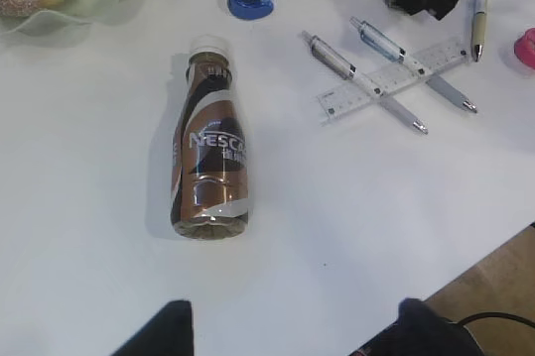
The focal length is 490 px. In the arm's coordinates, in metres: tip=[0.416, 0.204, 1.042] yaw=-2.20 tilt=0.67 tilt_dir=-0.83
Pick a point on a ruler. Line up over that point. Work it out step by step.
Ruler: pixel (339, 102)
Going straight down, the gripper lands at: (235, 345)
Offset right in the image ≈ 0.085 m
Offset up in the image ≈ 0.211 m
Image right, in the arm's axes = (cos(yaw), sin(yaw)) = (cos(-2.20), sin(-2.20)) = (-0.589, -0.808)
Image up, in the arm's axes = (-sin(yaw), cos(yaw)) = (0.808, -0.589)
Move = offset right × image right + offset up × image up = 0.085 × (-0.589, -0.808) + 0.211 × (0.808, -0.589) = (0.120, -0.193) m
Goal = tip + move = (0.416, 0.204) + (0.120, -0.193) = (0.536, 0.011) m
Distance to move = √(0.120² + (-0.193)²) = 0.227 m
Already lined up (within 0.02 m)? 0.227 ≥ 0.02, so no
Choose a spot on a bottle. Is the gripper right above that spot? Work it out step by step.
Bottle: pixel (209, 189)
Going straight down, the gripper lands at: (235, 345)
Offset right in the image ≈ -0.025 m
Offset up in the image ≈ 0.106 m
Image right, in the arm's axes = (cos(yaw), sin(yaw)) = (cos(-2.20), sin(-2.20)) = (-0.589, -0.808)
Image up, in the arm's axes = (-sin(yaw), cos(yaw)) = (0.808, -0.589)
Move = offset right × image right + offset up × image up = -0.025 × (-0.589, -0.808) + 0.106 × (0.808, -0.589) = (0.100, -0.042) m
Goal = tip + move = (0.416, 0.204) + (0.100, -0.042) = (0.516, 0.162) m
Distance to move = √(0.100² + (-0.042)²) = 0.108 m
Lined up (within 0.02 m)? 0.108 ≥ 0.02, so no
